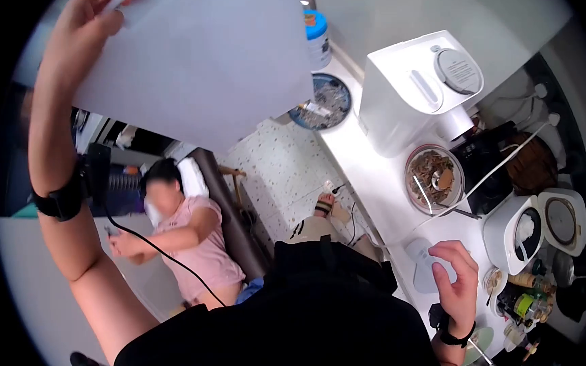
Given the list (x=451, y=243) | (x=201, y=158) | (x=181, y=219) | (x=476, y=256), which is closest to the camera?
(x=451, y=243)

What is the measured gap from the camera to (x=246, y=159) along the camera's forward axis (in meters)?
1.628

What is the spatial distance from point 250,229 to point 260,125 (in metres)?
0.966

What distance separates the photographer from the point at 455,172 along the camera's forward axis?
0.503 meters

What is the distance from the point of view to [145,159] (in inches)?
68.16

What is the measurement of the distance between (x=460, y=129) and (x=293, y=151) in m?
1.288

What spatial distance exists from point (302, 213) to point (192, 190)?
780mm

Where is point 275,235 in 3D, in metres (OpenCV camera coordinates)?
(-0.131, 0.384, 1.505)

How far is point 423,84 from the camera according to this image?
0.839 feet

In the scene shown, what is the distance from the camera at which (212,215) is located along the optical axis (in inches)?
33.78

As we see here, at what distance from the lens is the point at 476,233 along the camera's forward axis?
1.606ft

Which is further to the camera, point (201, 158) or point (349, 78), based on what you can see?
point (201, 158)

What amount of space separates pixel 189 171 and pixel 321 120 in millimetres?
709

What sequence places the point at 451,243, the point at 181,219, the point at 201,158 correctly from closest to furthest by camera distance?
the point at 451,243, the point at 181,219, the point at 201,158

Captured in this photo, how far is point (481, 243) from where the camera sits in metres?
0.479

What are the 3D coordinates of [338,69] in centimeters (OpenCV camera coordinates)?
(15.4, -40.6, 64.9)

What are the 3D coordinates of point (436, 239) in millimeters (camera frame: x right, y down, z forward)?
(458, 182, 538)

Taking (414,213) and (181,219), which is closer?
(414,213)

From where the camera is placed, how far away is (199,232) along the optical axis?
0.723 metres

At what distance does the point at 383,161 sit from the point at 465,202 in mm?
322

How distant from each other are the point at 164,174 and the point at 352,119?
2.975 ft

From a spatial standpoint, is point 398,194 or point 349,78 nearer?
point 398,194

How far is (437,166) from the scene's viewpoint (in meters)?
0.514
